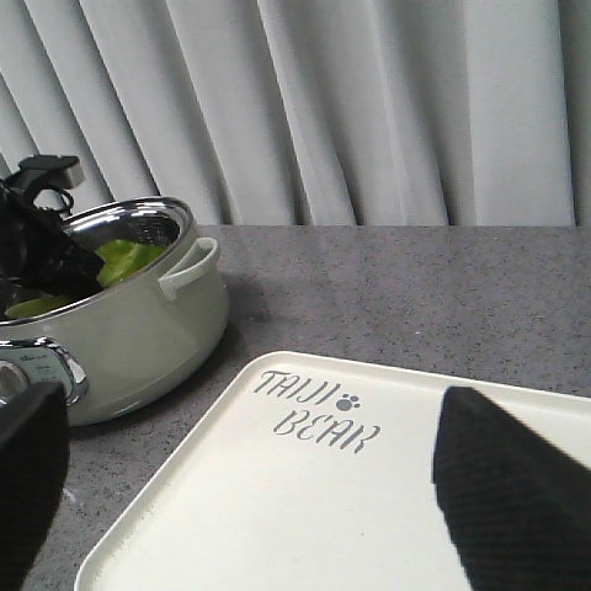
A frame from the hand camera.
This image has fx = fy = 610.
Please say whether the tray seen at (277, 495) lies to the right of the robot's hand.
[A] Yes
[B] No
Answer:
[A] Yes
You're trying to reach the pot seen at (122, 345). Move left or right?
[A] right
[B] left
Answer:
[B] left
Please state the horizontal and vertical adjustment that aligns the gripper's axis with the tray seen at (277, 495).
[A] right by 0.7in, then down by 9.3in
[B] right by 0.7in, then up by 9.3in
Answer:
[A] right by 0.7in, then down by 9.3in
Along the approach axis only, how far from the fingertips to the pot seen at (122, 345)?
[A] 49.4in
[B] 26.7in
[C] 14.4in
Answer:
[C] 14.4in
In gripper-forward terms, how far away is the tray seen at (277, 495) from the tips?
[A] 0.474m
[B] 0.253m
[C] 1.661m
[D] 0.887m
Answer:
[B] 0.253m
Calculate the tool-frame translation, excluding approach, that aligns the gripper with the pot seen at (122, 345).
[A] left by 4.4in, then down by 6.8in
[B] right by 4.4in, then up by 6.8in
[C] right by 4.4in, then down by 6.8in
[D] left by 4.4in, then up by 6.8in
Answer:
[A] left by 4.4in, then down by 6.8in
